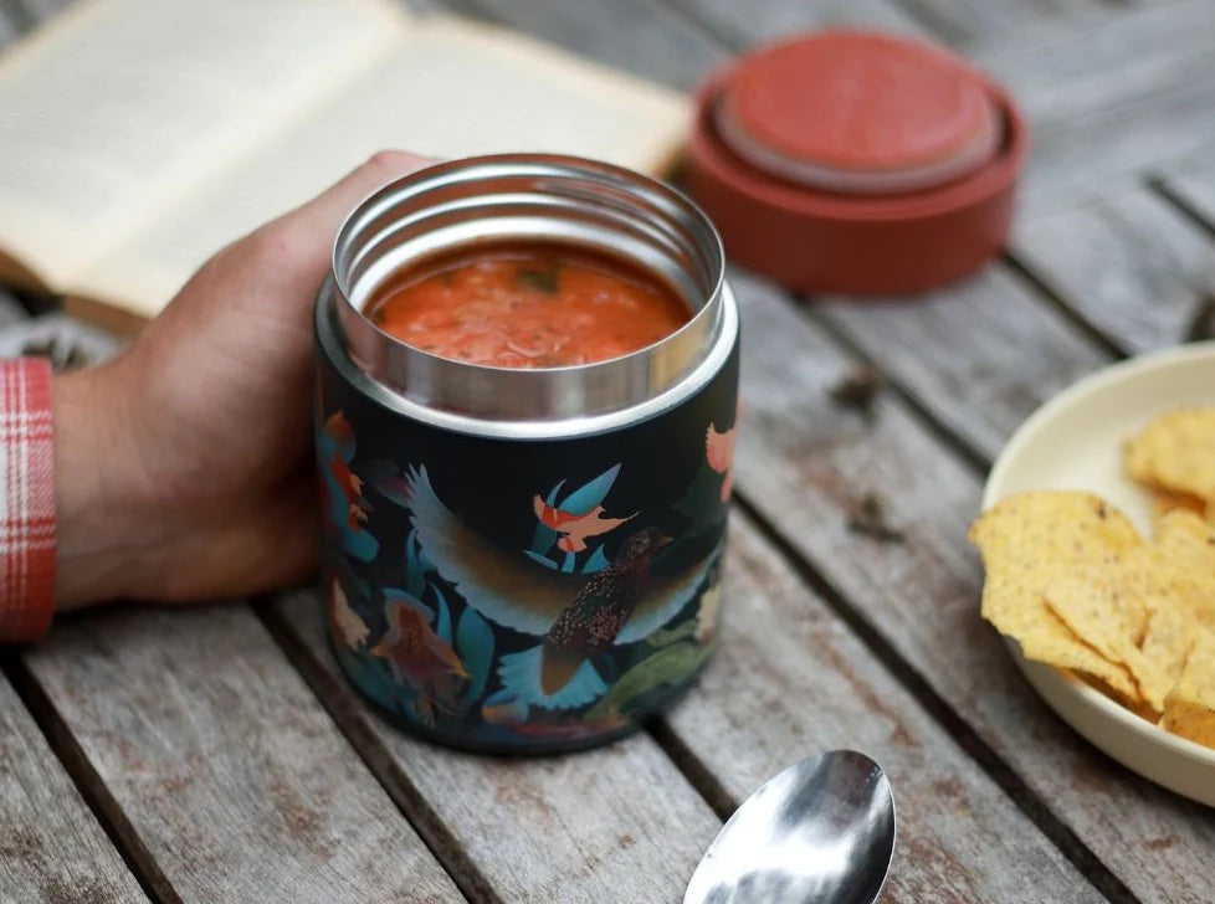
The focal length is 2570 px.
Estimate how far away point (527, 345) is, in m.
0.585
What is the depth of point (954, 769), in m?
0.616
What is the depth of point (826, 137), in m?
0.747
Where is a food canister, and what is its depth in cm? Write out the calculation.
Location: (524, 473)
Edges: (519, 751), (529, 155)
Span in pixels = √((529 - 519)² + (751 - 155)²) = 596 px
Physical span ≈ 13.4 cm
Depth = focal length × physical span / span in pixels = 2570 × 13.4 / 596 = 57.8 cm
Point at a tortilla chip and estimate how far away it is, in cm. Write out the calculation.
Location: (1042, 561)
Edges: (1032, 494), (1070, 668)
Span in pixels = √((1070 - 1032)² + (668 - 494)²) = 178 px
Physical span ≈ 4.2 cm
Depth = focal length × physical span / span in pixels = 2570 × 4.2 / 178 = 60.6 cm
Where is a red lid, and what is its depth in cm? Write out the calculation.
Location: (857, 163)
Edges: (691, 148), (1014, 175)
Span in pixels = √((1014 - 691)² + (175 - 148)²) = 324 px
Physical span ≈ 9.5 cm
Depth = focal length × physical span / span in pixels = 2570 × 9.5 / 324 = 75.4 cm
